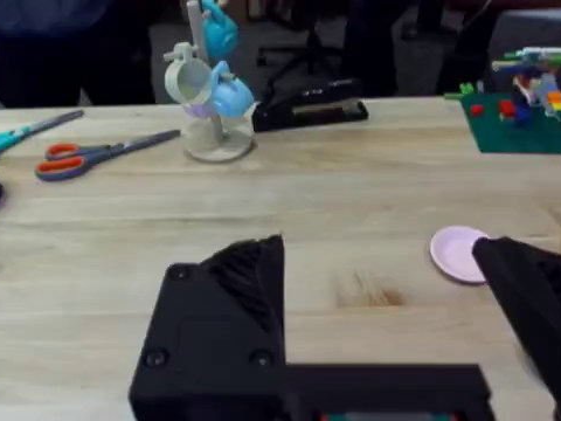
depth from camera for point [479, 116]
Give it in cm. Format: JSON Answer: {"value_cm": 67.3}
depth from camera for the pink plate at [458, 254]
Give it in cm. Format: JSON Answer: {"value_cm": 48.3}
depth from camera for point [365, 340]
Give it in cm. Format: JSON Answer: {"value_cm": 41.8}
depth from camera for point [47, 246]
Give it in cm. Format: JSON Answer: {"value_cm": 51.3}
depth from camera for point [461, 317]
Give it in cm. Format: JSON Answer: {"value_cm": 43.3}
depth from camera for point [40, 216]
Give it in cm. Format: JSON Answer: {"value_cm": 54.7}
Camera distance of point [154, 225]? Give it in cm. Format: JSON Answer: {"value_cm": 53.3}
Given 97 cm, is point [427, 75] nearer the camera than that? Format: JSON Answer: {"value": false}
